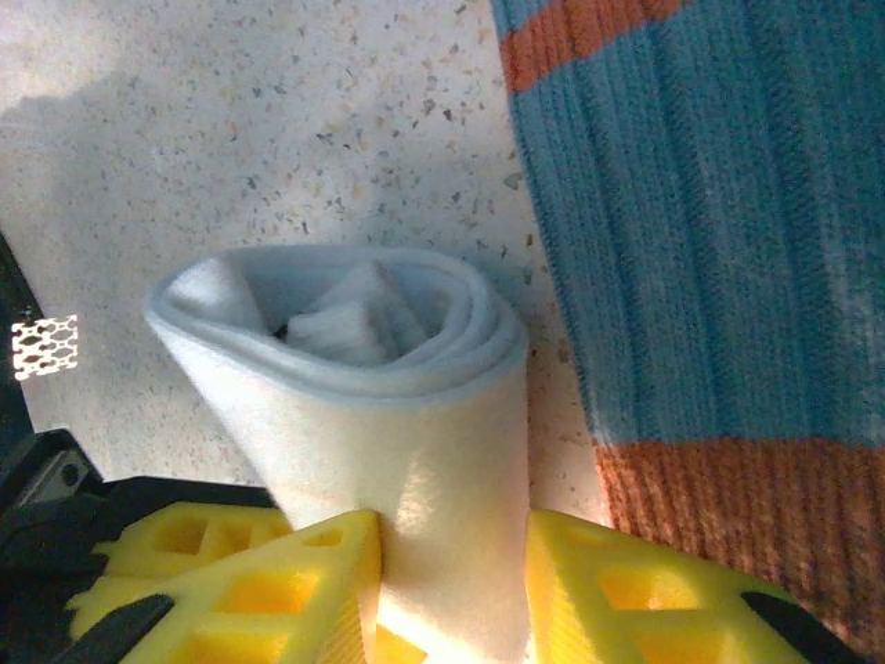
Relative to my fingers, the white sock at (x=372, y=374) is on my left.
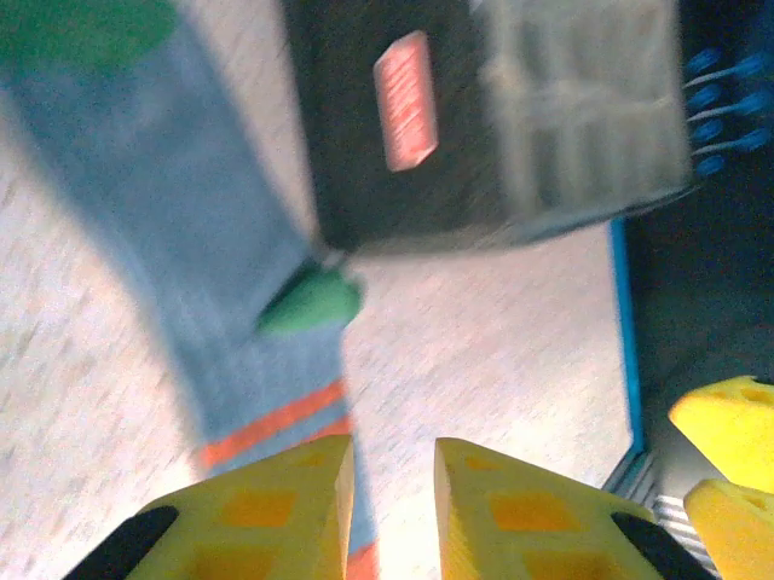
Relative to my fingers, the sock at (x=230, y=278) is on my left.
